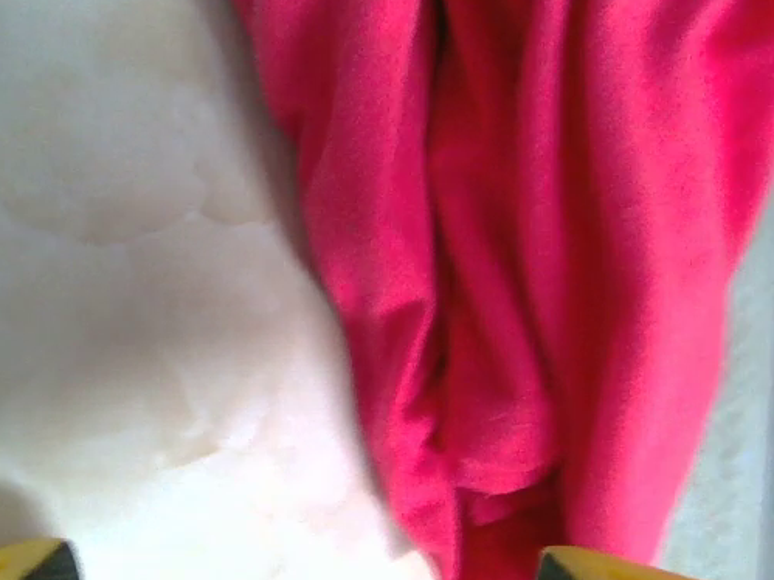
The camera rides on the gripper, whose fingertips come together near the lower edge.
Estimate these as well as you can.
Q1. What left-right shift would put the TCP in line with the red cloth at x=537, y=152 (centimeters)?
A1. 4.0 to the right

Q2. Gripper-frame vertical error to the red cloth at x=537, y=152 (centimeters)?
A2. 5.7 up

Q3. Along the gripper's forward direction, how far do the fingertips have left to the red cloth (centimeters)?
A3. 3.9

